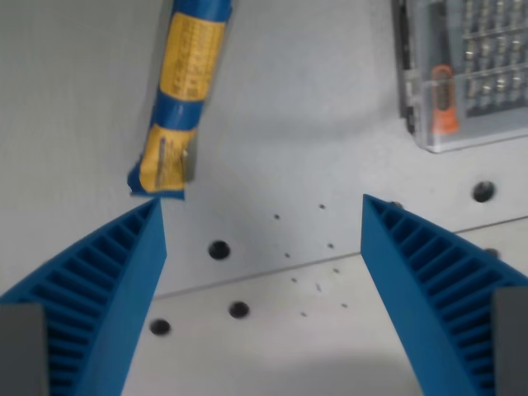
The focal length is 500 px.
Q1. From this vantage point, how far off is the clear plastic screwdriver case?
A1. ~13.1 in

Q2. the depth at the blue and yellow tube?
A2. ~11.7 in

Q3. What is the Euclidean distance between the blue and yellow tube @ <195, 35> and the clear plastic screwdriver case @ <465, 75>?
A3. ~7.0 in

